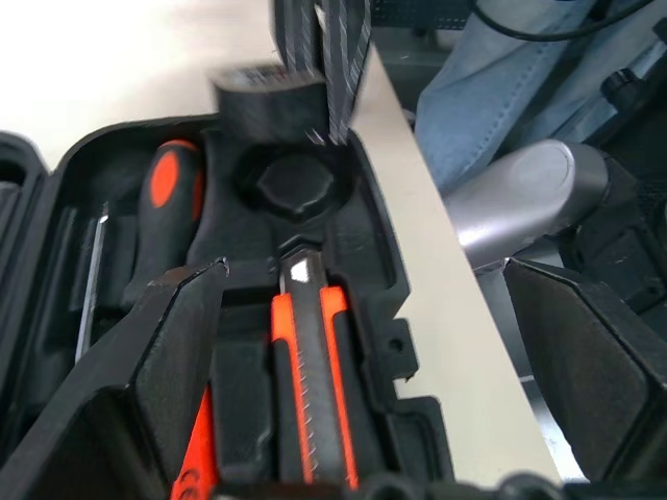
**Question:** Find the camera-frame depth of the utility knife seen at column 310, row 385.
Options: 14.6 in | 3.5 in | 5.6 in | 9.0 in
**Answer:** 5.6 in

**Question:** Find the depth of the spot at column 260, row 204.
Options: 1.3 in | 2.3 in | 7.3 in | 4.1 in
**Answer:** 7.3 in

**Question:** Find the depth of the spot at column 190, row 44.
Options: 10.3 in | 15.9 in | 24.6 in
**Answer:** 10.3 in

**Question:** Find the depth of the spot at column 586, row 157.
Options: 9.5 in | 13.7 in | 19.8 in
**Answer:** 13.7 in

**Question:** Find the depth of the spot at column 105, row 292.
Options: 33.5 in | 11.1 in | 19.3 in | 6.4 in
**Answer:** 6.4 in

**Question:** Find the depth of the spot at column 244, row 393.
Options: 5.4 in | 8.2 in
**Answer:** 5.4 in

